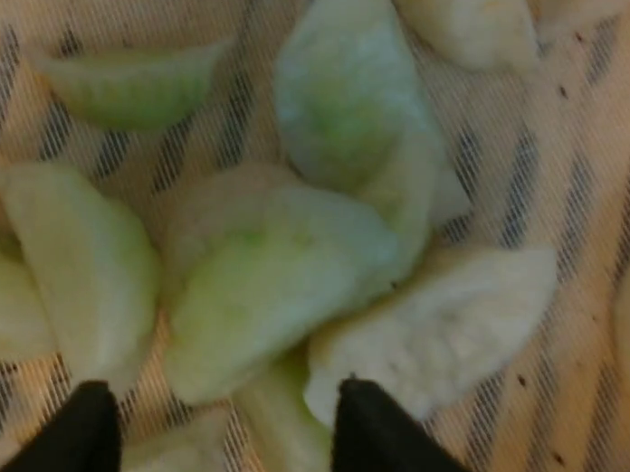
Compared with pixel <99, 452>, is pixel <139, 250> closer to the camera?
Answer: No.
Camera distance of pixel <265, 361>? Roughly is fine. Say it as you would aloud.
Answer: Seventeen centimetres.
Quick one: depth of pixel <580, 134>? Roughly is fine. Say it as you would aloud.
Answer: Twenty centimetres.
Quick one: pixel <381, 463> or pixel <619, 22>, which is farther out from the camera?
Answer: Pixel <619, 22>.
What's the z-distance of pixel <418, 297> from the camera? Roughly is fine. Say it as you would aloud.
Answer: Seventeen centimetres.
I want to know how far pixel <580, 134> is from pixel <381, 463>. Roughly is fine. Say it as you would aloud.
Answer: Thirteen centimetres.
